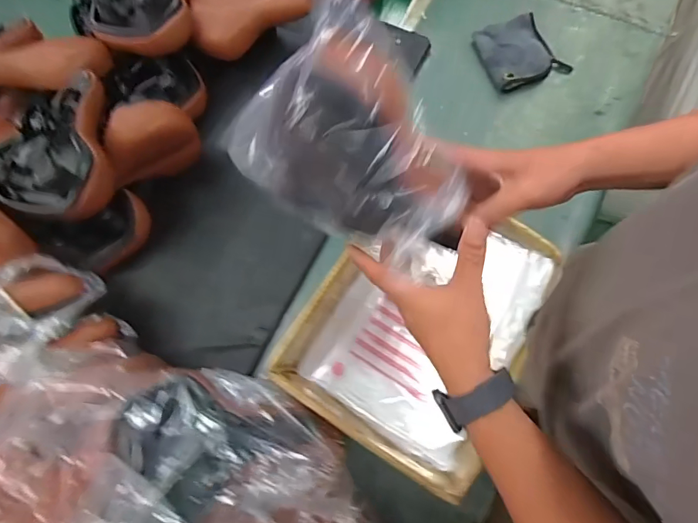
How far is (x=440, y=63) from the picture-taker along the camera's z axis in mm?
921

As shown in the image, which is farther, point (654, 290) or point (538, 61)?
point (538, 61)

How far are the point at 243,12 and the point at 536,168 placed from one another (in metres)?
0.73

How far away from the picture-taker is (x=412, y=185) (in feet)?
1.34

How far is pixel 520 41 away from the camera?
0.89 meters

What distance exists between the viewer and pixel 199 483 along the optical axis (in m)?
0.51

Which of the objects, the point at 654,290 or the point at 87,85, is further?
the point at 87,85

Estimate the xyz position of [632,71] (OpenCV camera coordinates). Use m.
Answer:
(0.586, -0.393, 0.869)

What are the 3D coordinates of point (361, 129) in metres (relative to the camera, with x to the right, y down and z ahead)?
(0.011, -0.114, 0.375)

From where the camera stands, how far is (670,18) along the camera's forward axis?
0.90m

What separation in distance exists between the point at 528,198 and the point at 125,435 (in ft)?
1.66

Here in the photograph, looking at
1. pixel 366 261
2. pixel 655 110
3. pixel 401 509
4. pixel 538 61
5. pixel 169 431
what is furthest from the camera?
pixel 655 110

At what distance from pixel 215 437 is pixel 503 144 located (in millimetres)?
728

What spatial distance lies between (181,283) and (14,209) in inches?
11.13

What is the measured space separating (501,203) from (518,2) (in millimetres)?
795

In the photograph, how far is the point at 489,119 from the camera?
2.901 feet

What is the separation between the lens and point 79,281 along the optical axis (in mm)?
743

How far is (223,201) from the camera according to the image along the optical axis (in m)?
0.90

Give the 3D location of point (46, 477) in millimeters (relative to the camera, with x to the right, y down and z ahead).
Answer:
(-330, 235, 508)

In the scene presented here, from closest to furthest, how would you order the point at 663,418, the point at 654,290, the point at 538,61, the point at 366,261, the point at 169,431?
the point at 663,418 → the point at 654,290 → the point at 366,261 → the point at 169,431 → the point at 538,61

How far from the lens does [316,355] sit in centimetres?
76.4

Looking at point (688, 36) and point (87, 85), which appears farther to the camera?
point (688, 36)

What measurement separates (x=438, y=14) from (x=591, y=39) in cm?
33.0
